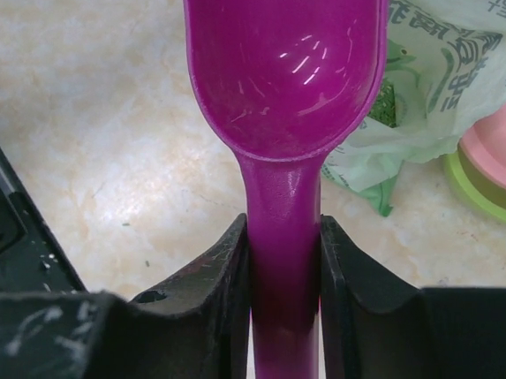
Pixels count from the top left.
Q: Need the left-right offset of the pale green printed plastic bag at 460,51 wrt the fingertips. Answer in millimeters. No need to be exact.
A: The lateral shift required before the jaws line up with the pale green printed plastic bag at 460,51 is 117 millimetres to the right.
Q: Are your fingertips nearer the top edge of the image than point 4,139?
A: No.
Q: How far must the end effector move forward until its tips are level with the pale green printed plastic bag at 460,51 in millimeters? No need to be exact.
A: To be level with the pale green printed plastic bag at 460,51, the gripper must still advance 156 millimetres.
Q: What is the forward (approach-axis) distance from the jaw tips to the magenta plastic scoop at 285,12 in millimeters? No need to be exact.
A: The approach depth from the fingertips to the magenta plastic scoop at 285,12 is about 26 millimetres.
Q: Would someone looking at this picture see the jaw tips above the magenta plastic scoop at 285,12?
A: No.
